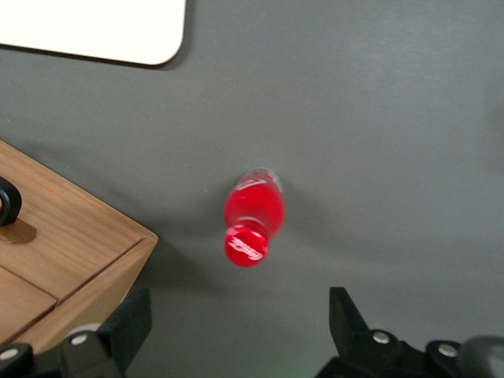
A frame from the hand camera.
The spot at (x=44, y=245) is 12.7 centimetres above the tabletop.
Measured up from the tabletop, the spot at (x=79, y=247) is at 10.4 centimetres.
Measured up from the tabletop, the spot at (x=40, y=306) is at 18.0 centimetres.
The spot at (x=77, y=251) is 11.0 centimetres above the tabletop.
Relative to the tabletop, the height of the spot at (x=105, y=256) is 9.6 centimetres.
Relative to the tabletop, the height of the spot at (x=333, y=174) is 0.0 centimetres.
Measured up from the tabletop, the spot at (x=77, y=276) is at 13.7 centimetres.
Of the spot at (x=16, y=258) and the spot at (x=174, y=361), the spot at (x=16, y=258) is higher.
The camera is 36.0 centimetres above the tabletop.
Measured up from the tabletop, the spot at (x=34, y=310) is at 18.5 centimetres.
